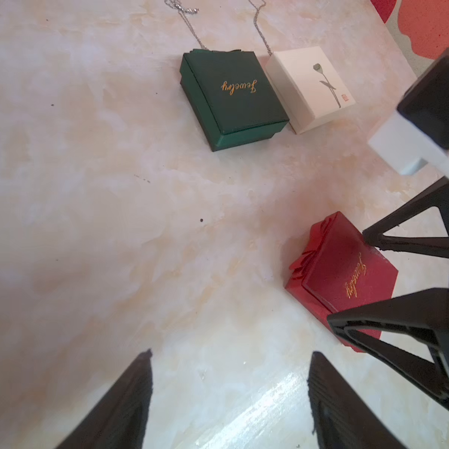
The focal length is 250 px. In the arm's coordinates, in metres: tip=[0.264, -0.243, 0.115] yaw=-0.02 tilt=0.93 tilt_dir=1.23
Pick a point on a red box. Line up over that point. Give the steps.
Red box: pixel (344, 272)
Where the gripper would land: (176, 347)
Offset right in the picture ~ 0.132 m
Offset up in the picture ~ 0.054 m
Picture right, in the arm's axes = (cos(yaw), sin(yaw)) = (cos(-0.02), sin(-0.02)) = (1.000, -0.020)
Picture up, in the arm's axes = (-sin(yaw), cos(yaw)) = (0.020, 1.000)
Move = offset right * picture right + offset up * picture up = 0.132 * (1.000, -0.020) + 0.054 * (0.020, 1.000) = (0.133, 0.051) m
Target = tip + move = (0.264, -0.243) + (0.133, 0.051) = (0.397, -0.192) m
Distance to move = sqrt(0.133**2 + 0.051**2) = 0.142 m
Lined up before moving (within 0.02 m)? 0.142 >= 0.02, so no
